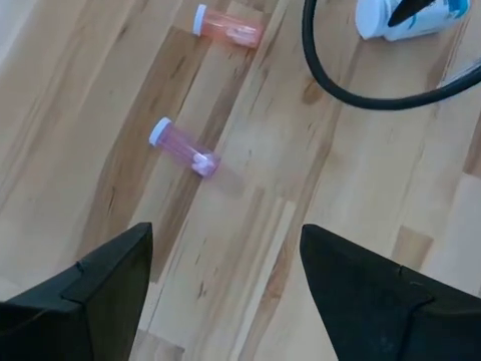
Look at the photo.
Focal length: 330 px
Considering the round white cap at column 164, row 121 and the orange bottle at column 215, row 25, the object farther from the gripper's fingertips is the orange bottle.
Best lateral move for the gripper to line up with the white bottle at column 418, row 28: right.
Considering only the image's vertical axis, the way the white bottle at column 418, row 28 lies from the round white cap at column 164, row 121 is up.
